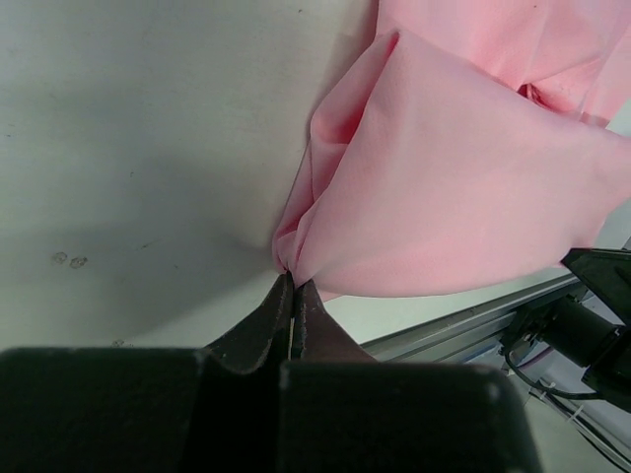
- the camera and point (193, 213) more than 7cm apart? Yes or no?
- Yes.
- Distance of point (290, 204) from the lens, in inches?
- Roughly 5.9in.
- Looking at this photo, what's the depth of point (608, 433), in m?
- Roughly 0.677m.
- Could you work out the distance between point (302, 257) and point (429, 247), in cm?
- Roughly 7.2cm.
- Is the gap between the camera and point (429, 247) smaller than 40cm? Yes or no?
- Yes.
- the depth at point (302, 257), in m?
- Roughly 0.143m.
